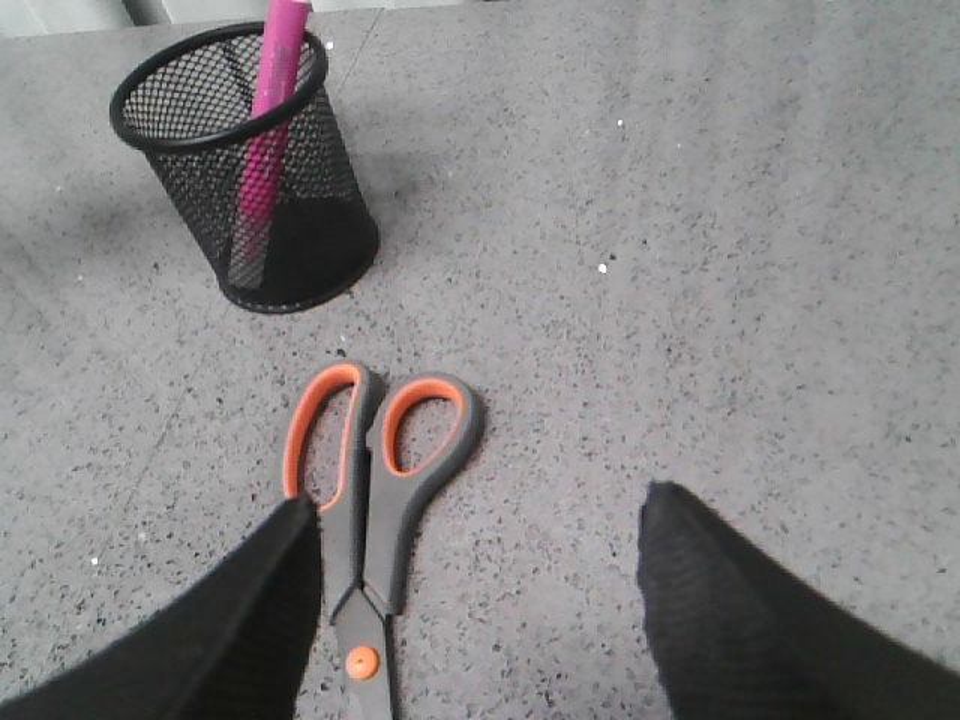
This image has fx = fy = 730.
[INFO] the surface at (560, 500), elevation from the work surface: 0.0 cm
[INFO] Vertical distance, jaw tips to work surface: 12.6 cm
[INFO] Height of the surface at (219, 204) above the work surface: 6.2 cm
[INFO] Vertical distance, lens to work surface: 23.4 cm
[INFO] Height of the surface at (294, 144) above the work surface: 7.8 cm
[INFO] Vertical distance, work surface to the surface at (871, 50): 0.0 cm
